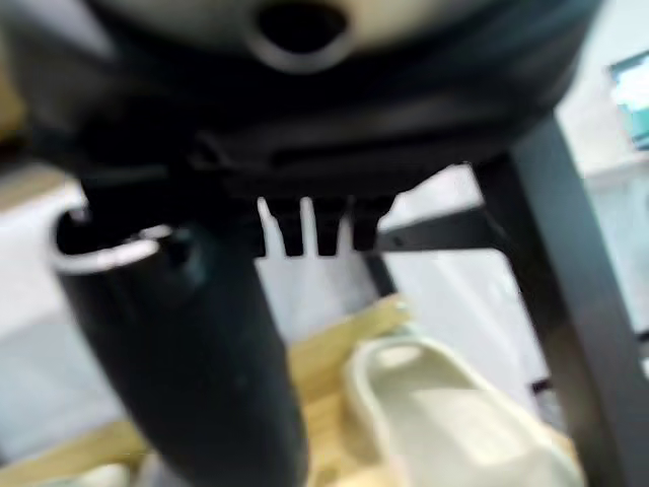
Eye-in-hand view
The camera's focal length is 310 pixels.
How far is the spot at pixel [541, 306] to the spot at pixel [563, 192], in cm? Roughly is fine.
3 centimeters
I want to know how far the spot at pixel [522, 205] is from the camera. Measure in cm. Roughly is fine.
9 centimeters
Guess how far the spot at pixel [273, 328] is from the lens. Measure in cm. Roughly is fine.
8 centimeters
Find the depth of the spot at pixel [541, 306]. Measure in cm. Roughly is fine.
9 centimeters
